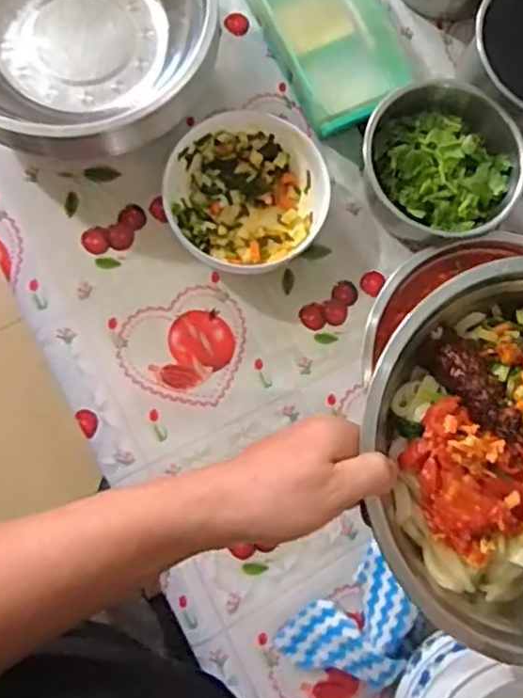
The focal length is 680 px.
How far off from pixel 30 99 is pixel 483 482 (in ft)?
1.644

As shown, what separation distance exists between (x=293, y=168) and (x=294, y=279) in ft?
0.357

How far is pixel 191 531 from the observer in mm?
380

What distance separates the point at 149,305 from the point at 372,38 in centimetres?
33.5

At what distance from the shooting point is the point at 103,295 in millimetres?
656

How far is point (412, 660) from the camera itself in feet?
1.958

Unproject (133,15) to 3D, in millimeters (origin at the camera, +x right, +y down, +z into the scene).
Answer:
(-118, -314, 630)

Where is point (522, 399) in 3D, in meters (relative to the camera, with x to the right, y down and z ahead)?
(0.167, 0.031, 0.423)

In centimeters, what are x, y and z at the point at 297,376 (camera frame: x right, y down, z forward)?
(3.7, 2.3, 65.5)

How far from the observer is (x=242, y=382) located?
2.143 feet

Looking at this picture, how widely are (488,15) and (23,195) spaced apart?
47.8 centimetres

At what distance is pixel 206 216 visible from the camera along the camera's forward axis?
64.5 cm

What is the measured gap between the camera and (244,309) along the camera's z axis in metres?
0.662

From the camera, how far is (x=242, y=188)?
64.9 centimetres

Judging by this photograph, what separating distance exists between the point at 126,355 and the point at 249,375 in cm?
11.2

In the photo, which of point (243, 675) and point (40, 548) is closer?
point (40, 548)

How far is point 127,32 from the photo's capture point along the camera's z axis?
0.630 m

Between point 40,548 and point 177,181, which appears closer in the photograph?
point 40,548

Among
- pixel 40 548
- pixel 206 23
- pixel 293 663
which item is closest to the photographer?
pixel 40 548

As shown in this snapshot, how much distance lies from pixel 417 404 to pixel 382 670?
0.267 metres

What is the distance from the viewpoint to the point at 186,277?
657 millimetres

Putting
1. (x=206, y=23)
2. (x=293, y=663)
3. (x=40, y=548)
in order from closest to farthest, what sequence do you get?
(x=40, y=548), (x=206, y=23), (x=293, y=663)
